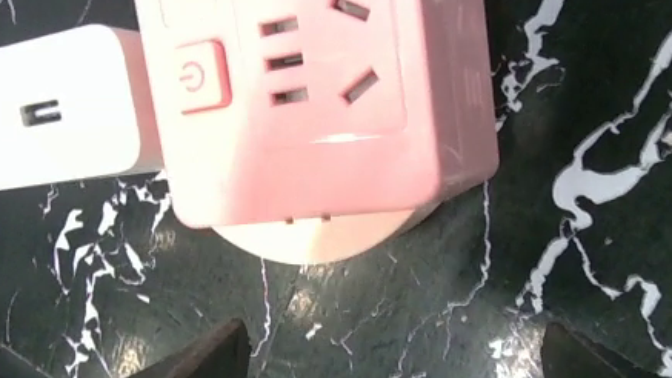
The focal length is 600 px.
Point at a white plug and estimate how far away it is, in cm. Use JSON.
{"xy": [51, 109], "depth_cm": 13.7}
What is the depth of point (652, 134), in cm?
17.3
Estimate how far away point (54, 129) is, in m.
0.135
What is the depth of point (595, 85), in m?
0.175
